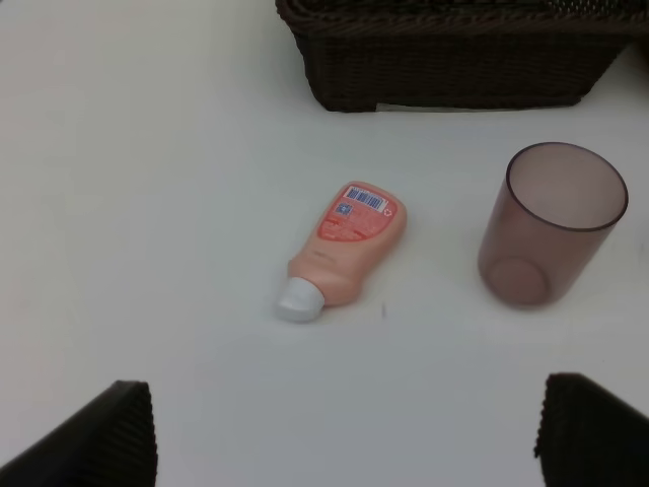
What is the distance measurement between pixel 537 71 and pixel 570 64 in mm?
24

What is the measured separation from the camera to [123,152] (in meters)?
0.50

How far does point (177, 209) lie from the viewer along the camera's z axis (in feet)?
1.54

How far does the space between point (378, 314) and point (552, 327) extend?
117mm

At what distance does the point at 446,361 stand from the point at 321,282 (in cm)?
9.6

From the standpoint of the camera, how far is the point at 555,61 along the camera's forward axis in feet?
1.59

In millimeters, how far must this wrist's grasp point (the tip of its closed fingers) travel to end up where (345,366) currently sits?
276

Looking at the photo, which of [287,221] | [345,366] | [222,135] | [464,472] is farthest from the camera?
[222,135]

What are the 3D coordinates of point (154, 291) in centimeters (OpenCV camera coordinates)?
(-12.1, 3.1, 42.6)

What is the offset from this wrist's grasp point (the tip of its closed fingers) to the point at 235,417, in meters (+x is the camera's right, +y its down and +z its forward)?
(-0.060, 0.074, 0.250)

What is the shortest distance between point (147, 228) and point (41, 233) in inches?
2.97

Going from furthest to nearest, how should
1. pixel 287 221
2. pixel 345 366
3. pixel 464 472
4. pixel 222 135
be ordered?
pixel 222 135 > pixel 287 221 > pixel 345 366 > pixel 464 472

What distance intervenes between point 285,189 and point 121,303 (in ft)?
0.49

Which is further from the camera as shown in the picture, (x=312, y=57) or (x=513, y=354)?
(x=312, y=57)

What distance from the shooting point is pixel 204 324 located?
0.41m

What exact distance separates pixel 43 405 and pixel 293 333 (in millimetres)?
158

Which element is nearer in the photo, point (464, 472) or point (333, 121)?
point (464, 472)

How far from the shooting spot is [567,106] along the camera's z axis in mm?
543

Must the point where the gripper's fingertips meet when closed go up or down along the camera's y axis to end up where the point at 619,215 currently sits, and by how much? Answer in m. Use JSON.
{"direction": "up", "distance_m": 0.047}

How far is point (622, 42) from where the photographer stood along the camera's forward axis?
0.47 metres

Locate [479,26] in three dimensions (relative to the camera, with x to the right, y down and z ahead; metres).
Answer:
(0.106, -0.156, 0.440)

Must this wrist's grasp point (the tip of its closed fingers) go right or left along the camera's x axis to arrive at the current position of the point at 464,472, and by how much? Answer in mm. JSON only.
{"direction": "right", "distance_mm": 75}

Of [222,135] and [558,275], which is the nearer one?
[558,275]

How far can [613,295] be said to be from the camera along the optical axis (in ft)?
1.42

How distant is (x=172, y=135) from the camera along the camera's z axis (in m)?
0.52

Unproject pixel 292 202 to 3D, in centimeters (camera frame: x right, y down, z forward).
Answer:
(-2.9, -3.4, 47.7)

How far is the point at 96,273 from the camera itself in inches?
17.03
